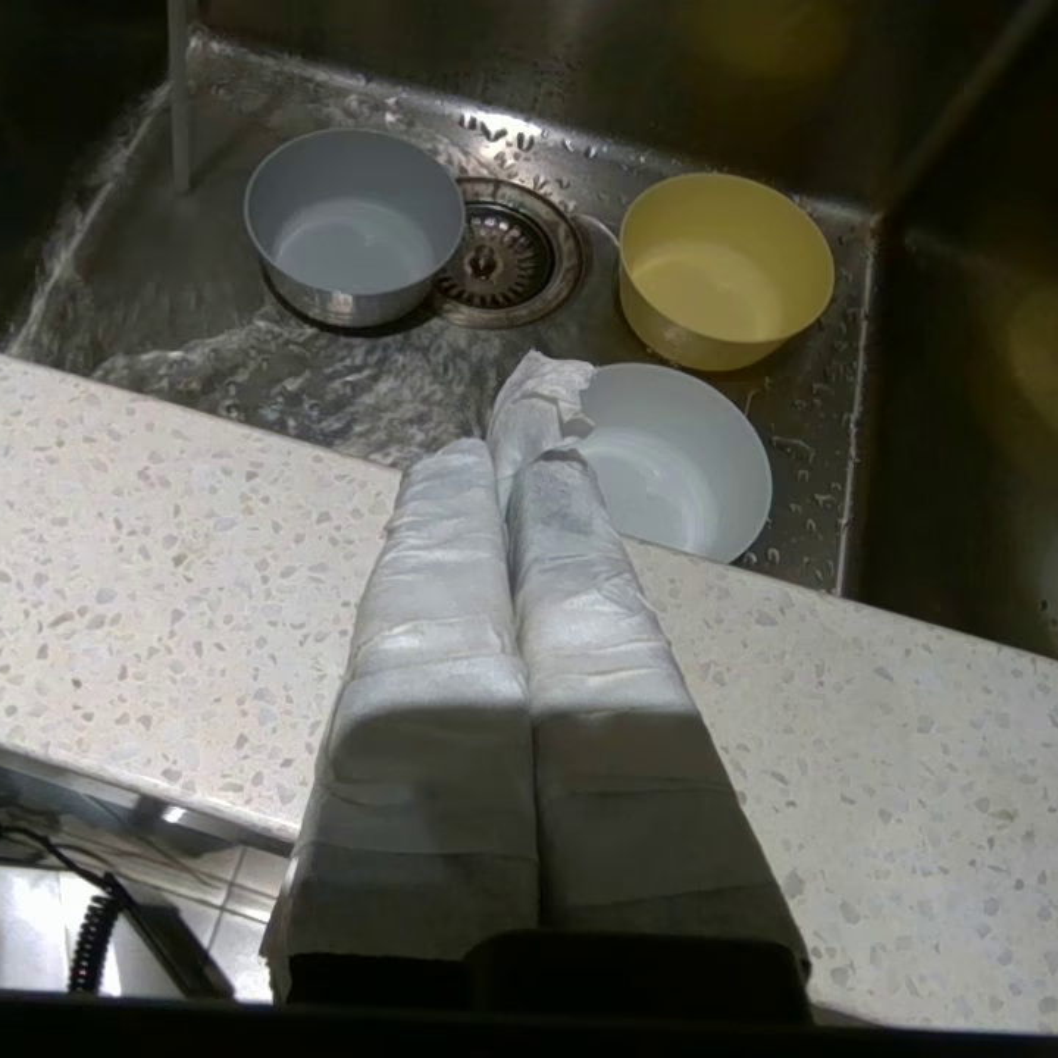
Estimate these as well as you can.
> To get to the drain strainer, does the white bowl at (670,445) need to travel up or down in the frame?
A) down B) up
B)
> Given that the drain strainer won't move, must the yellow bowl at (729,266) go left or right to reach it?
A) right B) left
B)
> Based on the photo, is the drain strainer too wide to grip with fingers that open to 10cm?
A) Yes B) No
B)
> To bring the white bowl at (670,445) to the drain strainer, should the robot move it toward the left or the right side of the image?
A) left B) right
A)
> Is the yellow bowl at (729,266) too broad to fit between fingers with a 20cm opening?
A) Yes B) No
B)
> In the image, is the white bowl at (670,445) up or down from the yellow bowl at (729,266)?
A) down B) up
A)
